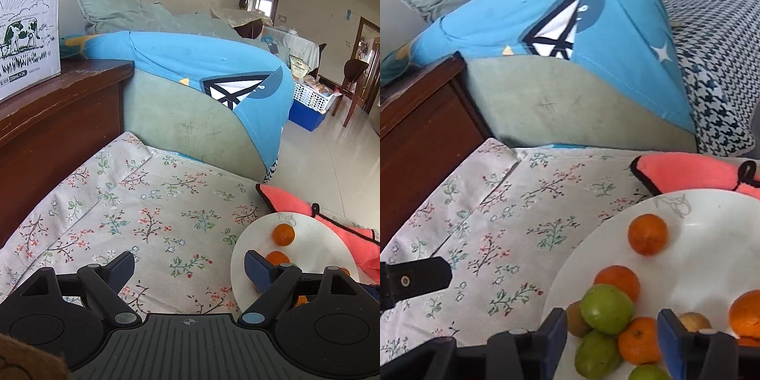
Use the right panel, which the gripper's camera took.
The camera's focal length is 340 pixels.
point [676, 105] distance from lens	35.0 cm
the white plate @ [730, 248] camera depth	22.5 cm
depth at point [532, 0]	33.4 cm
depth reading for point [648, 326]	18.9 cm
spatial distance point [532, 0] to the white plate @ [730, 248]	31.2 cm
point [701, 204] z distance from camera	25.7 cm
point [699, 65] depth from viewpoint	38.7 cm
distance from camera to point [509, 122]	51.2 cm
